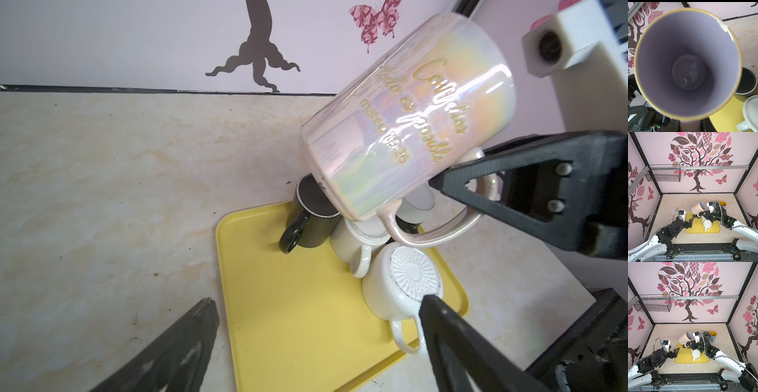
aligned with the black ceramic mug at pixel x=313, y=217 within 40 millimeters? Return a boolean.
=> False
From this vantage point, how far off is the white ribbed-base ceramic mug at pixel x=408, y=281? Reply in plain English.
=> The white ribbed-base ceramic mug at pixel x=408, y=281 is at a depth of 287 millimeters.
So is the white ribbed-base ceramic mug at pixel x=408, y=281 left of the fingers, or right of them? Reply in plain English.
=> To line up with the white ribbed-base ceramic mug at pixel x=408, y=281, the gripper must shift right.
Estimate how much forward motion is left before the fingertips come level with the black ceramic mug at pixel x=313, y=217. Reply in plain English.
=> Moving straight along its axis, the tool tip reaches the level of the black ceramic mug at pixel x=313, y=217 after 192 millimeters.
